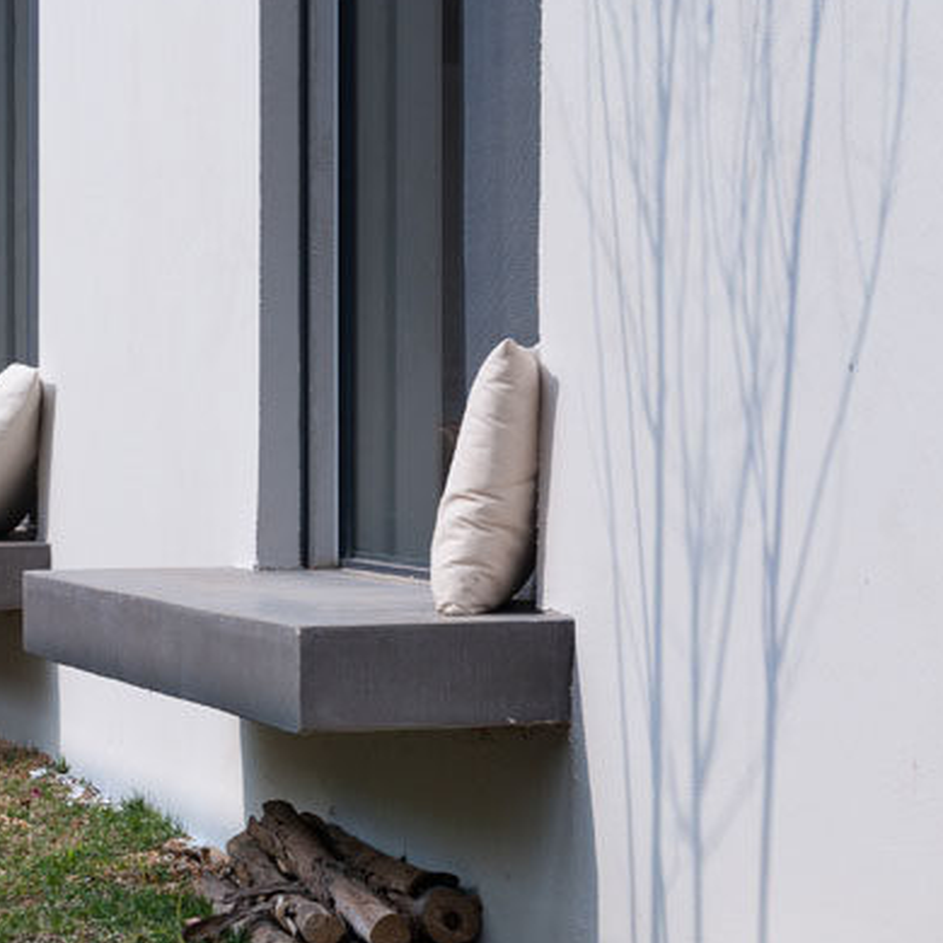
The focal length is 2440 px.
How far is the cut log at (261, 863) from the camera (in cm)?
425.0
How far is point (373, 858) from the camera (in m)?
3.979
